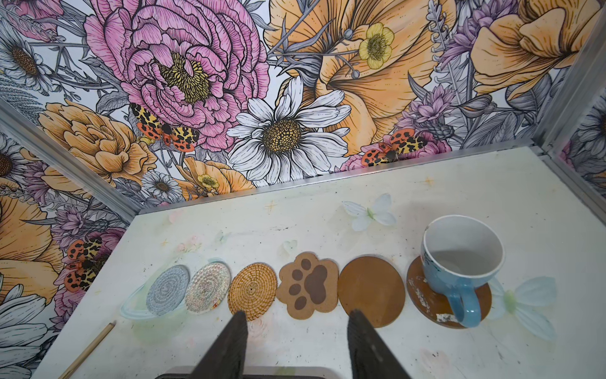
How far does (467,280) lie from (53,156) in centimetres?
97.0

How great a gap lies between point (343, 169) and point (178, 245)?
49.6 centimetres

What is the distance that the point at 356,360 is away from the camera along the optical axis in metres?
0.082

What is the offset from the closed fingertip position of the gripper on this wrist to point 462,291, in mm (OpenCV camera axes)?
(195, 48, 154)

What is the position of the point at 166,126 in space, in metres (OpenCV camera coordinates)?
(-0.326, -0.174, 0.530)

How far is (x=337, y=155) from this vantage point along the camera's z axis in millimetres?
557

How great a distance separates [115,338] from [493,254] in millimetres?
709

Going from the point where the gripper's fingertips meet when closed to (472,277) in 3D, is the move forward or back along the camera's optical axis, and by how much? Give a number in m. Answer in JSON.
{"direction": "forward", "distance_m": 0.144}

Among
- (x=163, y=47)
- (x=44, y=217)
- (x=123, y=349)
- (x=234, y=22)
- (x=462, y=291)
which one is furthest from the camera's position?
(x=44, y=217)

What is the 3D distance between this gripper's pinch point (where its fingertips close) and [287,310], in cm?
32.3

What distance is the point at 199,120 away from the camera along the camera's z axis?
51.0cm

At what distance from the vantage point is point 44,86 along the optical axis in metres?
0.481

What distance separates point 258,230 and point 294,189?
14.0cm

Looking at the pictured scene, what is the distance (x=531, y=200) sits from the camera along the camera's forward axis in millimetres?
381

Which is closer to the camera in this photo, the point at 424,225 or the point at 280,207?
the point at 424,225

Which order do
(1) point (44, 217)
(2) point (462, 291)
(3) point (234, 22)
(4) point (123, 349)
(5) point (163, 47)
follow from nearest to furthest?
(2) point (462, 291), (3) point (234, 22), (5) point (163, 47), (4) point (123, 349), (1) point (44, 217)

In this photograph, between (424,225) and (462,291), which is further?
(424,225)

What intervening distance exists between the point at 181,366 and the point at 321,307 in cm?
27.9

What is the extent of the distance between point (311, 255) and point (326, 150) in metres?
0.255

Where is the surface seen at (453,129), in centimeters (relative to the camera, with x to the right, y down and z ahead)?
(35.7, -15.2, 48.5)

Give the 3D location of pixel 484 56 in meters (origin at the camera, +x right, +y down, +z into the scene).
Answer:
(0.335, -0.240, 0.378)

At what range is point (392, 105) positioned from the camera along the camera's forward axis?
452mm

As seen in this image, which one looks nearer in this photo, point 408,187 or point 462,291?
point 462,291

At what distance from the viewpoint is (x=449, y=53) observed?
37.8 centimetres

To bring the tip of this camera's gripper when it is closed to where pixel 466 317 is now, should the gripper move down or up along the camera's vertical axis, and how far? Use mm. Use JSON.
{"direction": "down", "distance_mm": 71}

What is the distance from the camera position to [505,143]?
1.606ft

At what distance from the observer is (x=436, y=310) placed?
1.033ft
